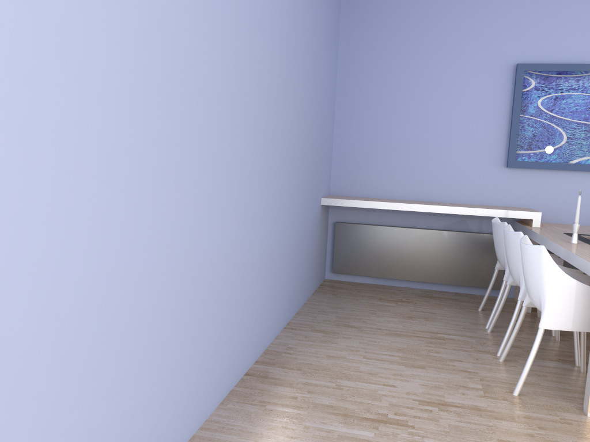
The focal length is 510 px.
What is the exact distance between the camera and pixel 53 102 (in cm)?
118

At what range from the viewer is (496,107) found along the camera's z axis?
180 inches

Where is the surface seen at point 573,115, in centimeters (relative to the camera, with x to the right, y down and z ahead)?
(239, -91, 438)

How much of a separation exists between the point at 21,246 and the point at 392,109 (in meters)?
4.13

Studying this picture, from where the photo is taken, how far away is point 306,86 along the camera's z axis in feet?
12.1

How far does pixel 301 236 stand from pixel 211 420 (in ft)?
6.03

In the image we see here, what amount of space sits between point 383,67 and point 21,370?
4291mm

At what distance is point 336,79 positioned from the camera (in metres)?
4.89

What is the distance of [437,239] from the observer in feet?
15.6

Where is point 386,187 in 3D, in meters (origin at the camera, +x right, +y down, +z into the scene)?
(0.87, -0.32, 4.88)

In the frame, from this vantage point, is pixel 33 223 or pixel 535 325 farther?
pixel 535 325

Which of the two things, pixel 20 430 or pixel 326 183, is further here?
pixel 326 183

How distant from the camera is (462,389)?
8.84 feet

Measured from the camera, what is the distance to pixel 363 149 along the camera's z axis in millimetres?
4896

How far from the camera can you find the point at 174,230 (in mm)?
1817

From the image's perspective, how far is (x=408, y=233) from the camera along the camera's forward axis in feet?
15.7

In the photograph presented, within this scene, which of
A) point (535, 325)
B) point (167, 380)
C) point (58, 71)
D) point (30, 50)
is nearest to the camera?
point (30, 50)

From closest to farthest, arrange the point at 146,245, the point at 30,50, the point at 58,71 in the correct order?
the point at 30,50, the point at 58,71, the point at 146,245

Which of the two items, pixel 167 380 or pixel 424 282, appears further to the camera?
pixel 424 282

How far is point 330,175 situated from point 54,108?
3878mm

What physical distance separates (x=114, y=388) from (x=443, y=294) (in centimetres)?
371

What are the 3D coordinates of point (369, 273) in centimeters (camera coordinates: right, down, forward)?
(71, 51, 492)

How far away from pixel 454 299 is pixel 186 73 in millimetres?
3500
